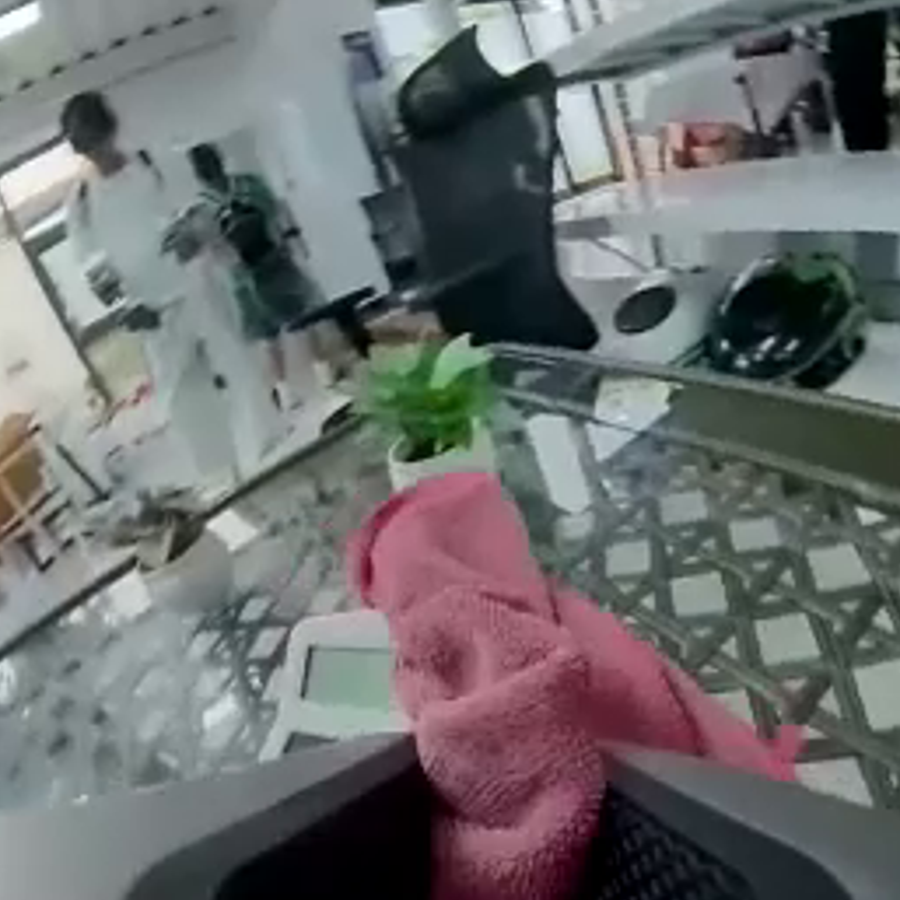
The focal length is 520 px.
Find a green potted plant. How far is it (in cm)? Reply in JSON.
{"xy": [425, 397], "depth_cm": 25.7}
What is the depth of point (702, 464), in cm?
28.1
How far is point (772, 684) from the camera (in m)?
0.166
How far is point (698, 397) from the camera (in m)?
0.329
